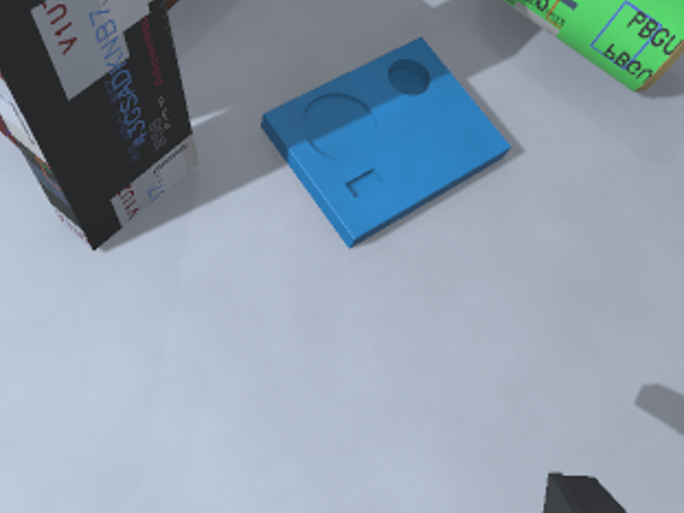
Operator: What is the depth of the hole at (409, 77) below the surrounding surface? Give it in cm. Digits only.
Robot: 1.0
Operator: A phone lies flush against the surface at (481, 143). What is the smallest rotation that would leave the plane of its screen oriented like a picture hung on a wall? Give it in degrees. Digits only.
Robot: 90
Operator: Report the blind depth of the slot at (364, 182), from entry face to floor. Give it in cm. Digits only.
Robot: 0.4
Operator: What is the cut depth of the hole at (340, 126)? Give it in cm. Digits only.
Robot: 0.3
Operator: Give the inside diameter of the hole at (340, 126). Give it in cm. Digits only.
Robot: 4.3
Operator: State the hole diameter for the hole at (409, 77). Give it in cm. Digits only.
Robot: 2.5
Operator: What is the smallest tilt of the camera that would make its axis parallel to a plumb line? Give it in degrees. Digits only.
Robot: 26
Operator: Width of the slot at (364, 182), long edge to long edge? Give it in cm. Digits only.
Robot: 1.0
